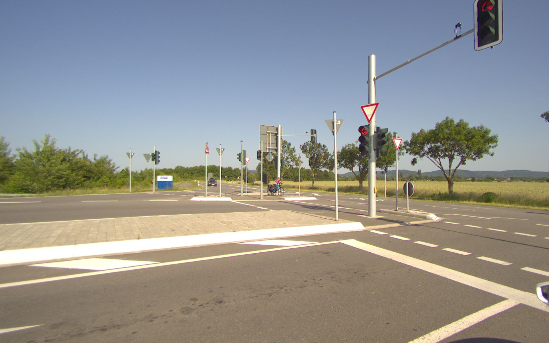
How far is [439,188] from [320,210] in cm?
3629

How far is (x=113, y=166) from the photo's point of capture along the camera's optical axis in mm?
37013

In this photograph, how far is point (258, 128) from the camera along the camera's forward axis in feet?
81.0

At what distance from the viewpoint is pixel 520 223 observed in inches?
386

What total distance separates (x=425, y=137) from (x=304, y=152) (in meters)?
27.5

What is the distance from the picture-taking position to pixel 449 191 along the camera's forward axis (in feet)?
109

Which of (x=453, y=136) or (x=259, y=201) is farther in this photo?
(x=453, y=136)

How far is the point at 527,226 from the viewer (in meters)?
9.00

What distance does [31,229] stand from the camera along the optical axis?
5.92 m

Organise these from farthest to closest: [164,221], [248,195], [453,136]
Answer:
[453,136] > [248,195] > [164,221]

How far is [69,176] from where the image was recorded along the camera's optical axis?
30.2 meters

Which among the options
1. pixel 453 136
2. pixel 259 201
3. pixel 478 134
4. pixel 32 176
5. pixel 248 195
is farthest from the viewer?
pixel 478 134

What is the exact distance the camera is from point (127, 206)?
11404mm

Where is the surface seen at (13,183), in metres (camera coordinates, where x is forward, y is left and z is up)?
(25.72, 24.05, -0.92)

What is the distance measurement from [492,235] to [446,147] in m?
29.8

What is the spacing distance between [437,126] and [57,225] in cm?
3536

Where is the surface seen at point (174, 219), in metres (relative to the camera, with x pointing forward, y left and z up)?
(7.56, 2.74, -1.20)

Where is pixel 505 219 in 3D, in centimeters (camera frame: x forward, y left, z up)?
(1070, -872, -169)

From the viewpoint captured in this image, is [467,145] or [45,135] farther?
[467,145]

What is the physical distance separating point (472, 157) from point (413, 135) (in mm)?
7610

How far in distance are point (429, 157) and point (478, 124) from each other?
617 centimetres

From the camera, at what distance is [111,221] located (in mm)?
6989
